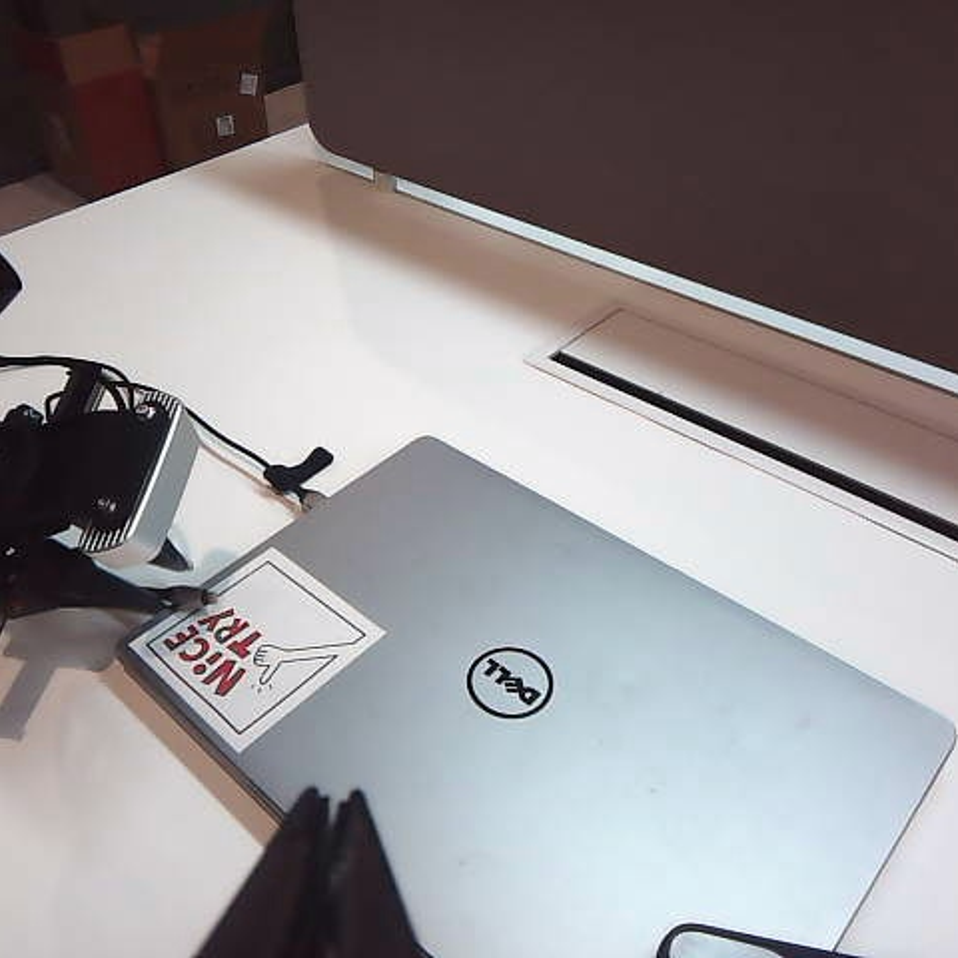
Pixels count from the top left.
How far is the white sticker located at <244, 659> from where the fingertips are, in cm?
35.6

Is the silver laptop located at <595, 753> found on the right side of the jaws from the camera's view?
yes

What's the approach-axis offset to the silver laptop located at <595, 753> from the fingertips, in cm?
21.4

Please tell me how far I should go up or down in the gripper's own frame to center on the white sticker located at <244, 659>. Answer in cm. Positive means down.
22.4

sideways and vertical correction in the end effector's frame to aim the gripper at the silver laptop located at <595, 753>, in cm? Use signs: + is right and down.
(8.0, 22.8)

